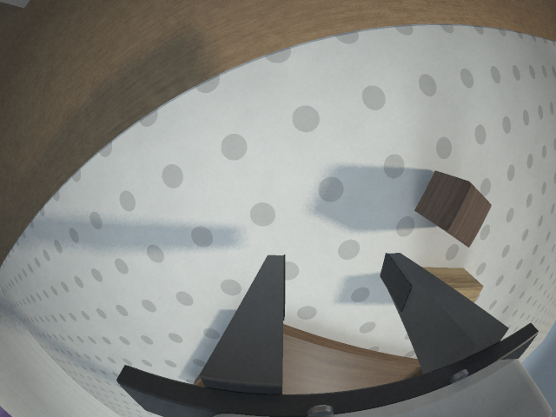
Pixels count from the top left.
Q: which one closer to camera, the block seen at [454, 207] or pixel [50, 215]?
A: Closer: the block seen at [454, 207]
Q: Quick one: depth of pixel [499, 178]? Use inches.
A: It's 4.7 in away.
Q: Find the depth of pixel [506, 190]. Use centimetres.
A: About 12.2 cm.
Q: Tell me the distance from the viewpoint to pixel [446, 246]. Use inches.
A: I'd estimate 5.4 in.
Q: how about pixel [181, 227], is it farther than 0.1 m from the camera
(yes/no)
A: yes
